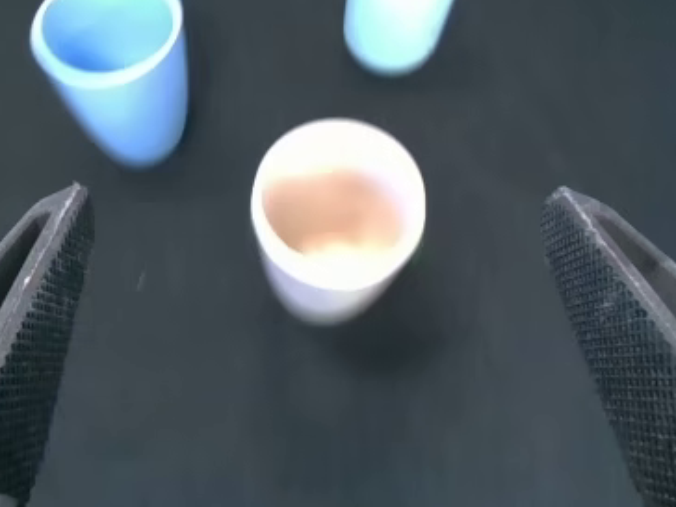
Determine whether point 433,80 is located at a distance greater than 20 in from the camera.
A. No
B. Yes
A.
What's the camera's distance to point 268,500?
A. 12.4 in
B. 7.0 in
A.
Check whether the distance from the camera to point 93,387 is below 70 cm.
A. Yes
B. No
A.
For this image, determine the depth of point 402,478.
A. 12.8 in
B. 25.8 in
A.
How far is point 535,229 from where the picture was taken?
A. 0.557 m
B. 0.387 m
B.
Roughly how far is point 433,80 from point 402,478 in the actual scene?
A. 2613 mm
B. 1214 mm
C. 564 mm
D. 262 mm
D.
